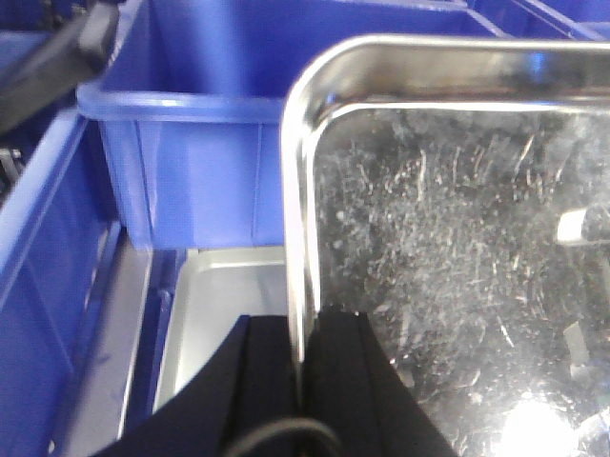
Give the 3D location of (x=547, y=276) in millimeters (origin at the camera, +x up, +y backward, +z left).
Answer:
(-27, -185, -99)

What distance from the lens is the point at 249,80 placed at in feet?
2.321

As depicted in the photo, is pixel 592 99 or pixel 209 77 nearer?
pixel 592 99

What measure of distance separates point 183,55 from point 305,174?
0.559 meters

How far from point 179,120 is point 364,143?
0.762ft

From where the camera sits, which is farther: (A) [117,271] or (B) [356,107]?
(A) [117,271]

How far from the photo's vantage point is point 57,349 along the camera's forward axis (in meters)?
0.353

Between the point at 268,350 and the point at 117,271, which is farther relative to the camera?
the point at 117,271

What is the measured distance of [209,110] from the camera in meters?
0.358

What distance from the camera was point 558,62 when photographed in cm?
17.5

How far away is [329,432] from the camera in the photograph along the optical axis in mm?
77

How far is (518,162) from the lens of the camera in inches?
7.21

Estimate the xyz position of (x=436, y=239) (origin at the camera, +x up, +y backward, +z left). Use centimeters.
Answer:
(-1.2, -17.5, -5.3)

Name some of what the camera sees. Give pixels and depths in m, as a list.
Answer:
- scratched silver tray [457, 247]: 0.177 m
- blue bin [200, 162]: 0.404 m

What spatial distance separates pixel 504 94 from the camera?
0.179 m

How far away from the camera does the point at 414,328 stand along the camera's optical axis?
0.168 m

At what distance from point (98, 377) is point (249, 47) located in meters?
0.488

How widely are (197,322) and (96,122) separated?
0.660 ft
